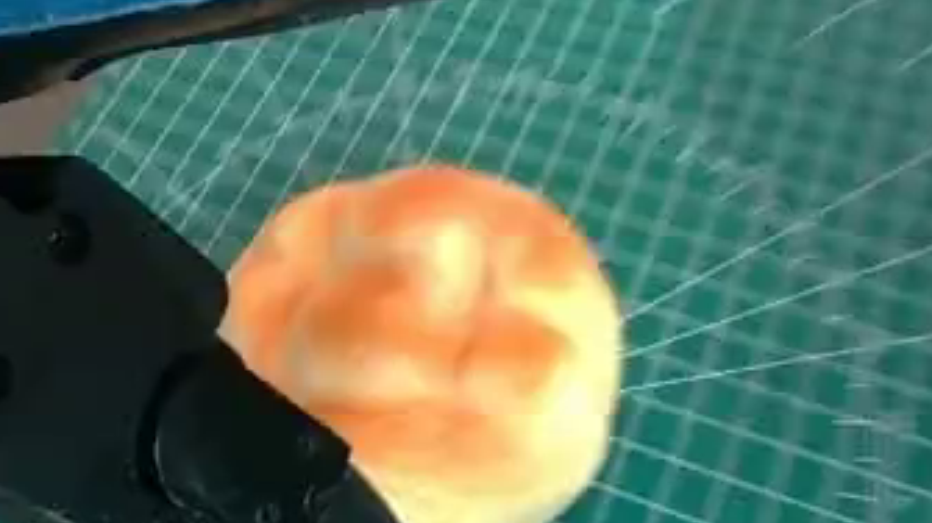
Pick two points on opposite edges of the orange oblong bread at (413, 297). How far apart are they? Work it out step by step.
Real size ≈ 7.4 cm
Opposite edges: (320, 186), (577, 493)
Apparent size = √((577 - 320)² + (493 - 186)²) = 400 px
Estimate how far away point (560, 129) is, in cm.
25.7
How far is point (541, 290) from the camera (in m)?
0.183
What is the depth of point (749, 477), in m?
0.205
